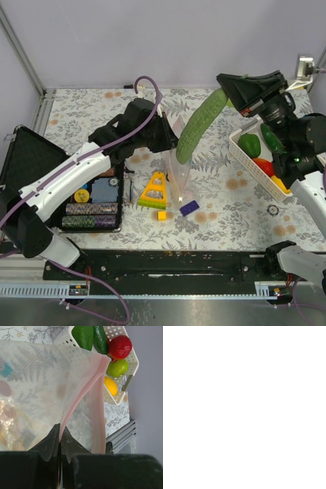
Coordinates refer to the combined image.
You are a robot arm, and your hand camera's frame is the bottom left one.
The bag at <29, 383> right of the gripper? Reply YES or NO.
NO

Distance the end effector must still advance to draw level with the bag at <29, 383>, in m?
Around 0.170m forward.

